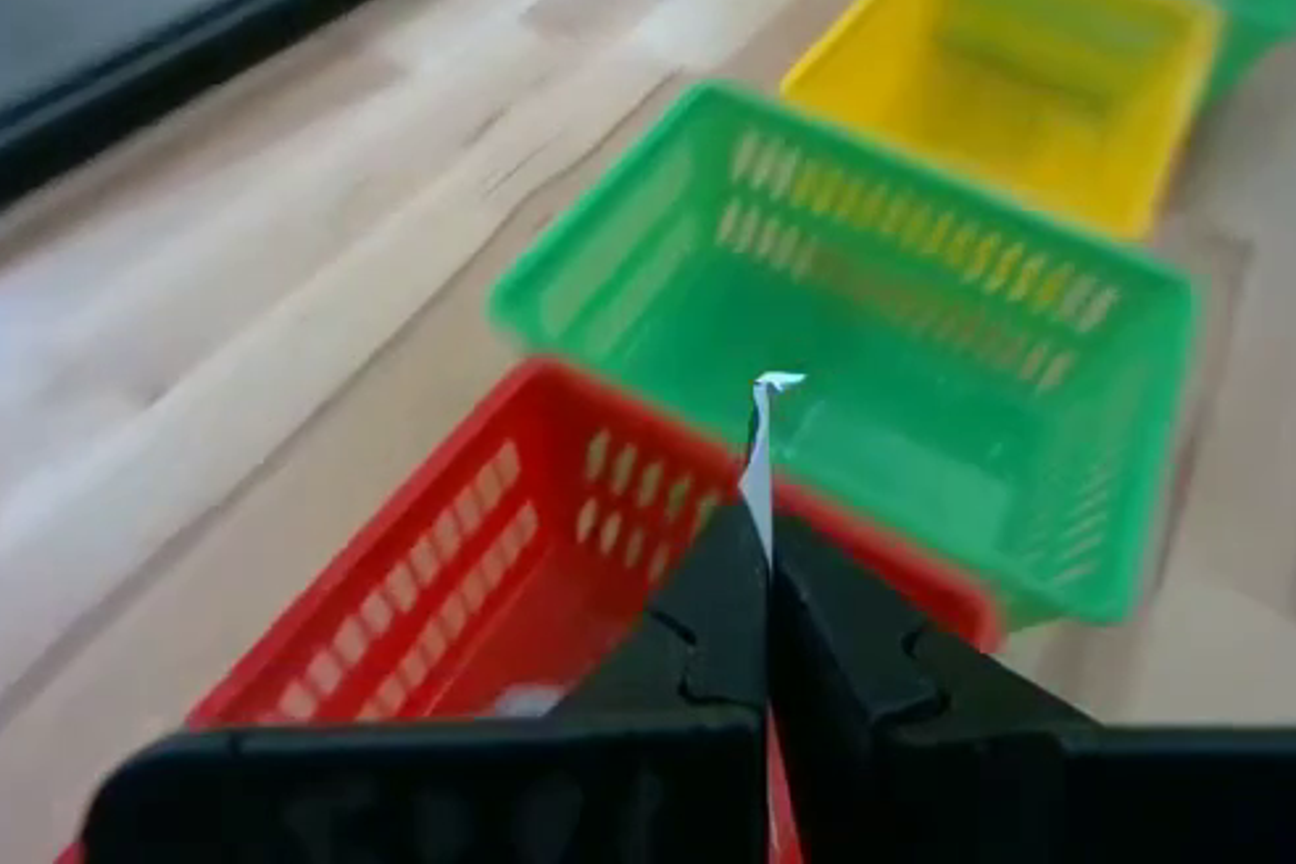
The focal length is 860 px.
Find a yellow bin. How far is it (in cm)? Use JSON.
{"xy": [1020, 64], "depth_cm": 35.1}
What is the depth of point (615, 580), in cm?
21.6
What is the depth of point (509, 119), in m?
0.322
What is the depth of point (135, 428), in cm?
22.9
